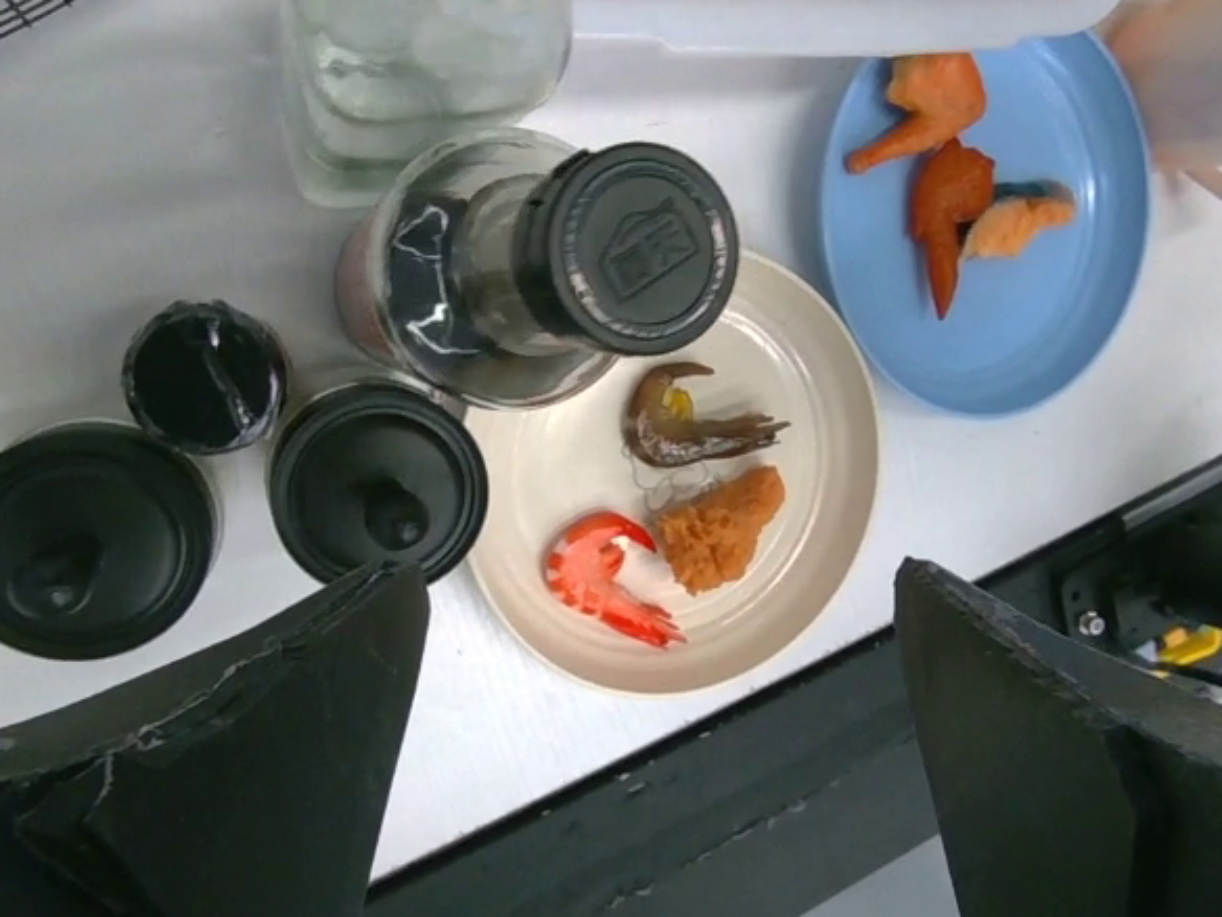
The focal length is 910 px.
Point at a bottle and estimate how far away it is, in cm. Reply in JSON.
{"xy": [427, 40], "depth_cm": 15.8}
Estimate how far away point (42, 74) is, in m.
0.303
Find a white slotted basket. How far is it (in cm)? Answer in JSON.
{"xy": [716, 5], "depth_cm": 28.1}
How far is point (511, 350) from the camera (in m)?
0.192
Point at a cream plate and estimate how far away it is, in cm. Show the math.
Position in the image: (779, 350)
Edges: (494, 608), (872, 391)
Apparent size = sqrt((872 - 494)**2 + (608 - 391)**2) = 436 px
Actual size ~ 19.5 cm
Distance from the camera = focal length * actual size / apparent size = 910 * 19.5 / 436 = 40.7 cm
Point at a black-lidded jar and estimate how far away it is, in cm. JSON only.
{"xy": [538, 262], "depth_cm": 13.0}
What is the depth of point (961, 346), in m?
0.460
